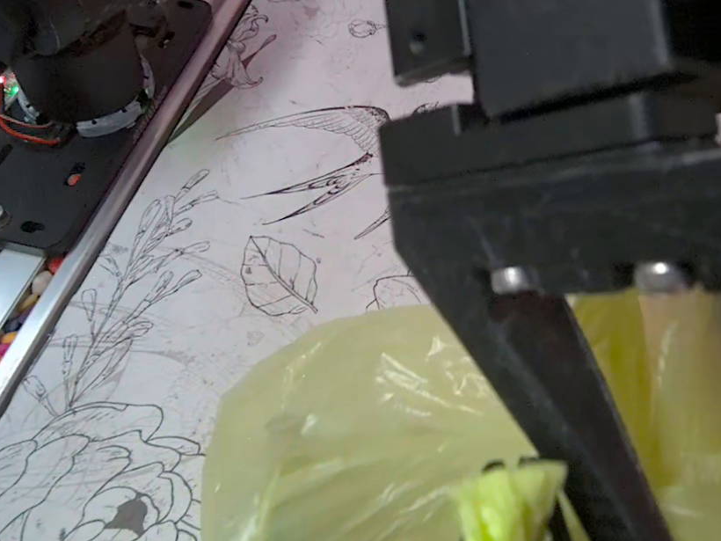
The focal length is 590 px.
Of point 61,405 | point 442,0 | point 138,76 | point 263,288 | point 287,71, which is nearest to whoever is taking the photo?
point 442,0

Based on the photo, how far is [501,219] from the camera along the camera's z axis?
0.244ft

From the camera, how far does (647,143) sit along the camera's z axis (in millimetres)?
58

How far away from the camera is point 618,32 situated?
0.189 ft

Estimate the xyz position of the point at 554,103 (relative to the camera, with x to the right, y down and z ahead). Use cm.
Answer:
(2.3, -1.9, 6.8)

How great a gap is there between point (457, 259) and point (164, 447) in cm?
28.5

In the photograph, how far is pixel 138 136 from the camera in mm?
414

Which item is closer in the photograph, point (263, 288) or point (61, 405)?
point (61, 405)

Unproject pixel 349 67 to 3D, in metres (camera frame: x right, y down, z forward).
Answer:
(-0.008, -0.145, 0.452)

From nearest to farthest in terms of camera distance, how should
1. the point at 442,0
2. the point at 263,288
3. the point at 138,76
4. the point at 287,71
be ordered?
the point at 442,0 → the point at 263,288 → the point at 138,76 → the point at 287,71

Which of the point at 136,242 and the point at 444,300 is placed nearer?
the point at 444,300

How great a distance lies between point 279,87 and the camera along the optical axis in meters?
0.441

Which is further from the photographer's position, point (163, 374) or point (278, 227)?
point (278, 227)

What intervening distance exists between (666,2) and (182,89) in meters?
0.418

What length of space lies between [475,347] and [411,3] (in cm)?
4.7

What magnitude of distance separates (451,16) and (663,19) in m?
0.029

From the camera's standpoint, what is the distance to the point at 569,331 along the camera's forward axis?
0.289ft

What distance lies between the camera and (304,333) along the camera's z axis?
1.184 feet

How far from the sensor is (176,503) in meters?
0.327

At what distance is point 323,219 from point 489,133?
0.325 m

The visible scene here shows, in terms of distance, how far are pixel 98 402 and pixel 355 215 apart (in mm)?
159

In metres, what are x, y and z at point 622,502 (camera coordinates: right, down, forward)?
(0.037, 0.031, 0.084)

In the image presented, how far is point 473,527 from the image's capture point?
0.269 feet
